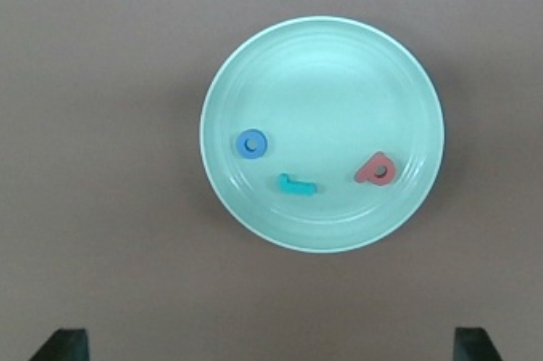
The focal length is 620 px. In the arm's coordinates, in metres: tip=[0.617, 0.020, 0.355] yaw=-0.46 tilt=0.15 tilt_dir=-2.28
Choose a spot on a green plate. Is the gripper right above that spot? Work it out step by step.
Green plate: pixel (333, 94)
Spot straight below the gripper: (315, 85)
Error right in the picture ≈ 0.016 m
Error up in the picture ≈ -0.008 m
Picture right, in the arm's axes = (cos(yaw), sin(yaw)) = (cos(-0.46), sin(-0.46)) = (0.896, -0.444)
Picture up, in the arm's axes = (-sin(yaw), cos(yaw)) = (0.444, 0.896)
Move = error right × picture right + error up × picture up = 0.016 × (0.896, -0.444) + (-0.008) × (0.444, 0.896) = (0.011, -0.014) m
Goal = tip + move = (0.617, 0.020) + (0.011, -0.014) = (0.628, 0.006) m
Distance to move = √(0.011² + (-0.014)²) = 0.018 m
Lined up (within 0.02 m)? 0.018 < 0.02, so yes
